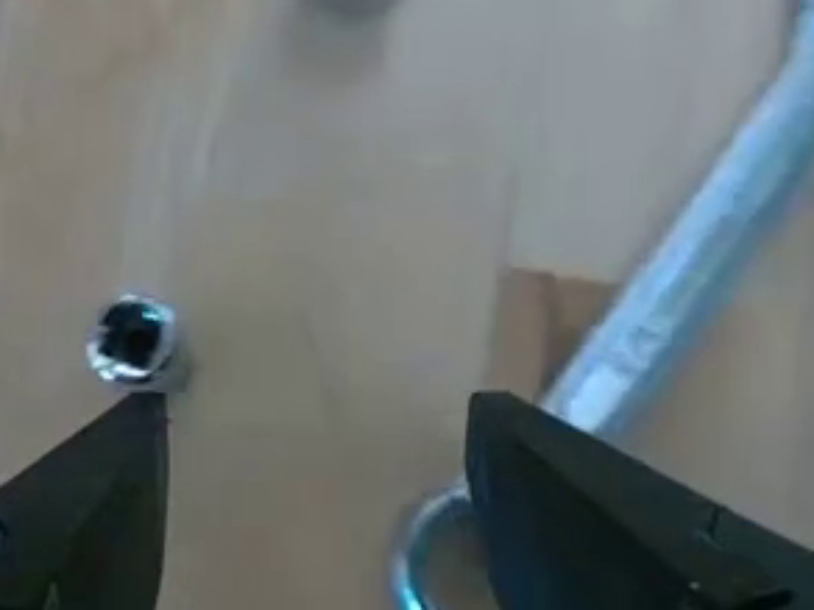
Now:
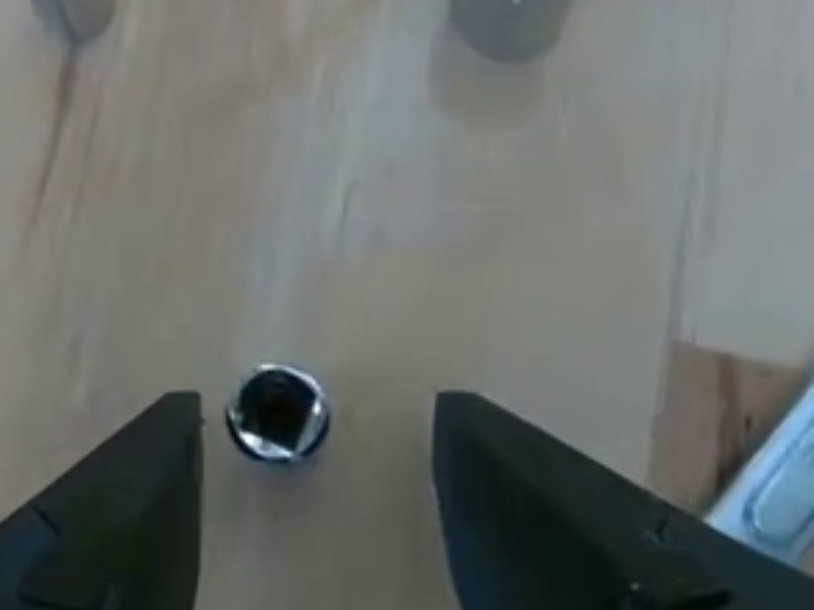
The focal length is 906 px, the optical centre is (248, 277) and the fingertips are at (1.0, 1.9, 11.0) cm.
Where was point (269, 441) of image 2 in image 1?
[122, 363]
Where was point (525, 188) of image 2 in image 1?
[370, 136]
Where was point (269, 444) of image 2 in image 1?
[120, 365]
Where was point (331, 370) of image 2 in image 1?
[192, 306]
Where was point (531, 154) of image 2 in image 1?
[375, 106]
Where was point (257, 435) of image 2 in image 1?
[114, 359]
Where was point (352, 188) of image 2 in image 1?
[216, 146]
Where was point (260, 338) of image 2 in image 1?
[135, 281]
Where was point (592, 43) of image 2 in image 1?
[431, 2]
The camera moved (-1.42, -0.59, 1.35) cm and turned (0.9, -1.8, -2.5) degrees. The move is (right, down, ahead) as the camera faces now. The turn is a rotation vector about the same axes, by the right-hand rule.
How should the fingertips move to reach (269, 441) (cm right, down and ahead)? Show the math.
Match in image 1: (122, 363)
Lens distortion: small
With the camera's turn undone = (122, 363) rotated by (-0.9, 1.8, 2.5) degrees = (147, 372)
Parallax in x = 147 - 269 = -122 px
Pixels from centre = 147 - 248 = -101 px
Depth = (focal length * move right - pixels from centre * move ahead) / parallax = (906 * (-1.42) - (-101) * 1.35) / (-122) = (-1286.52 - (-136.35)) / (-122) = -1150.17 / (-122) = 9.4 cm
Right of the camera = (x - centre x) * depth / focal length = (269 - 248) * 9.4 / 906 = 0.2 cm
Down from the camera = (y - centre y) * depth / focal length = (441 - 277) * 9.4 / 906 = 1.7 cm
Offset = (right, down, depth) - fingertips = (0.2, 1.7, 9.4) - (1.0, 1.9, 11.0) = (-0.8, -0.2, -1.6) cm
Between the fingers? yes
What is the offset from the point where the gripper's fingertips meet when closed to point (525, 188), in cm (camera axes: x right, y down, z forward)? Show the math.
Match in image 1: (370, 136)
Lens distortion: small
With the camera's turn undone = (370, 136) rotated by (-0.9, 1.8, 2.5) degrees = (405, 156)
Parallax in x = 405 - 525 = -120 px
Pixels from centre = 405 - 248 = 157 px
Depth = (focal length * move right - pixels from centre * move ahead) / parallax = (906 * (-1.42) - 157 * 1.35) / (-120) = (-1286.52 - 211.95) / (-120) = -1498.47 / (-120) = 12.5 cm
Right of the camera = (x - centre x) * depth / focal length = (525 - 248) * 12.5 / 906 = 3.8 cm
Down from the camera = (y - centre y) * depth / focal length = (188 - 277) * 12.5 / 906 = -1.2 cm
Offset = (right, down, depth) - fingertips = (3.8, -1.2, 12.5) - (1.0, 1.9, 11.0) = (2.8, -3.1, 1.5) cm
Between the fingers? no
